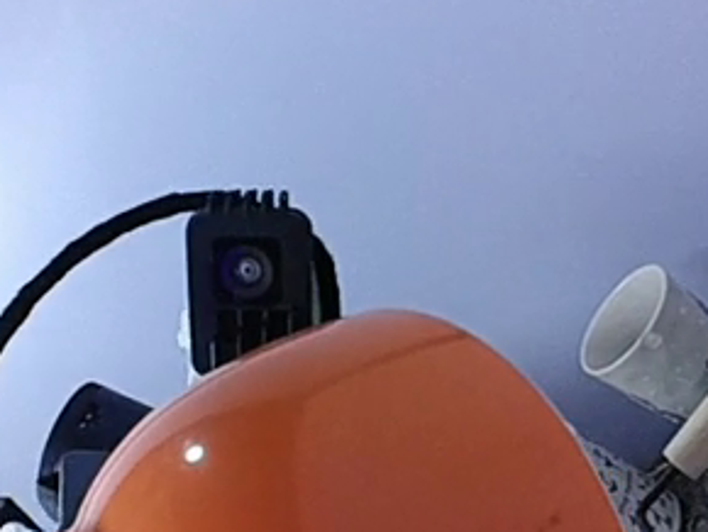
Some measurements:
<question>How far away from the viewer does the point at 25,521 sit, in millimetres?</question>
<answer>495 millimetres</answer>
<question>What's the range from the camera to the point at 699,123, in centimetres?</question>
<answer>67.2 centimetres</answer>
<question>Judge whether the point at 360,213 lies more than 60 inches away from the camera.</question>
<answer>no</answer>
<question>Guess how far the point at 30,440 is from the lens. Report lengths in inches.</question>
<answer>28.4 inches</answer>
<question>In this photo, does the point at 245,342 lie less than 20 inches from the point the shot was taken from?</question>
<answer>yes</answer>
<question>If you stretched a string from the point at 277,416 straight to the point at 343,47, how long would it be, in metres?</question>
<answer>0.597 metres</answer>
